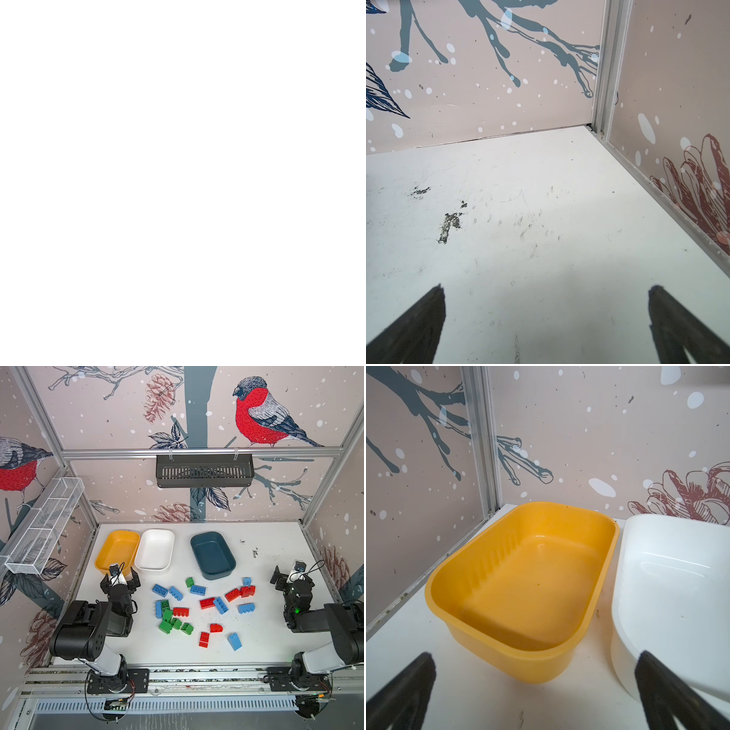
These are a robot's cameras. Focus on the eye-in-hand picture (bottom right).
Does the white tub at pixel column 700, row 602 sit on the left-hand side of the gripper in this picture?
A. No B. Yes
A. No
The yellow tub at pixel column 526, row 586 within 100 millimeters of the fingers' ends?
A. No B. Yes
A. No
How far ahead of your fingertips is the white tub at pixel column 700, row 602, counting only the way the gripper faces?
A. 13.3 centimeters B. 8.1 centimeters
A. 13.3 centimeters
